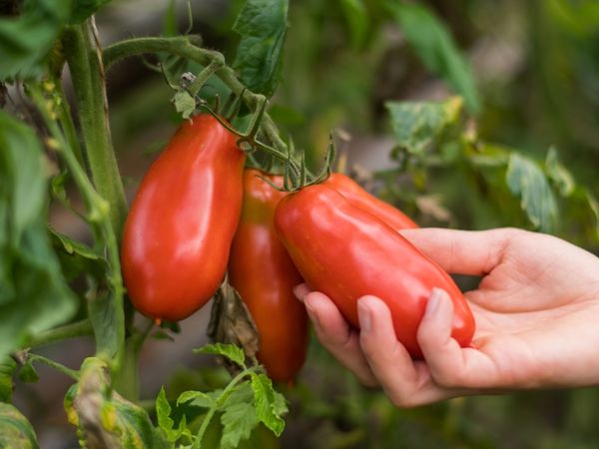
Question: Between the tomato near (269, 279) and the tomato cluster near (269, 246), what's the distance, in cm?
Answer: About 1.7 cm

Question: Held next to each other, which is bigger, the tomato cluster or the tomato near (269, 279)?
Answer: The tomato cluster

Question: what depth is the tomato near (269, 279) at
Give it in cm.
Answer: About 65.1 cm

